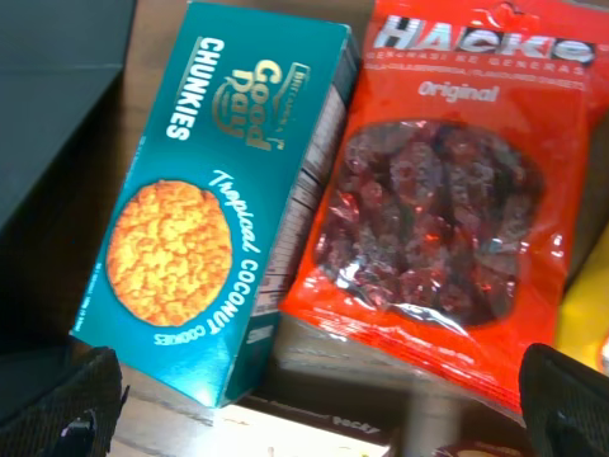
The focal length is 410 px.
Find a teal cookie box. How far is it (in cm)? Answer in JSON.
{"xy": [240, 139], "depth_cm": 17.0}
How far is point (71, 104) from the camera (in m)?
0.235
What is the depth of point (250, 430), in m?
0.174
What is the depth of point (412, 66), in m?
0.173
